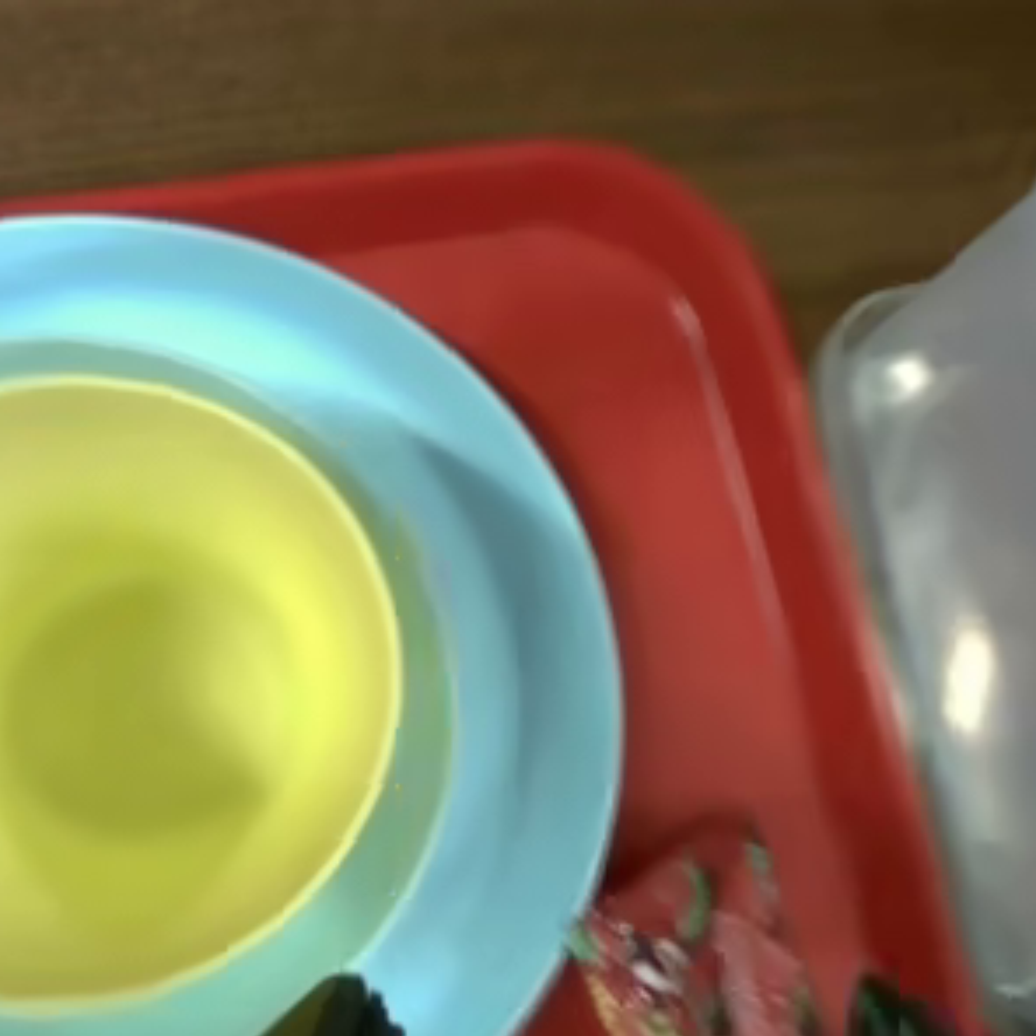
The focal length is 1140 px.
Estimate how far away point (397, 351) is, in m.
0.219
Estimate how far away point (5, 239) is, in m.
0.201
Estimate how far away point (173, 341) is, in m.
0.213
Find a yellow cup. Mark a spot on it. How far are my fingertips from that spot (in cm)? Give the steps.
Where the fingertips would meet: pixel (609, 1035), depth ~ 9.5 cm
Yellow cup: pixel (47, 715), depth ~ 20.8 cm
Forward = object depth - fingertip depth = 20.8 - 9.5 = 11.3 cm
Right of the fingertips ~ -10.5 cm
Down from the fingertips ~ -1.9 cm
Distance = sqrt(forward**2 + right**2 + down**2) = sqrt(11.3**2 + (-10.5)**2 + (-1.9)**2) = 15.5 cm
